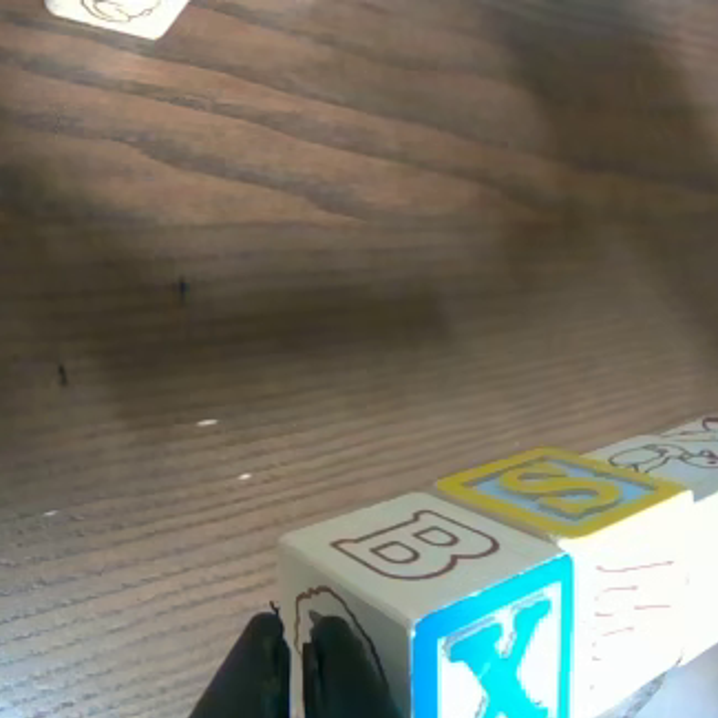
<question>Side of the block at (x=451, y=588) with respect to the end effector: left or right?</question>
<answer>That's right.</answer>
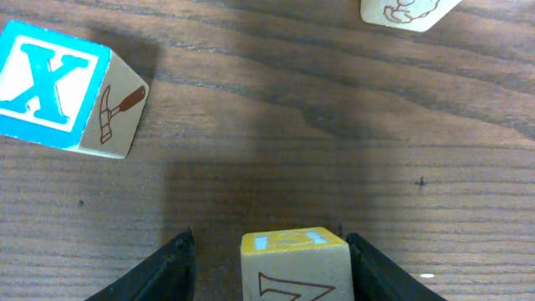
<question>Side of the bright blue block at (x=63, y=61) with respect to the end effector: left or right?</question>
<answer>That's left.</answer>
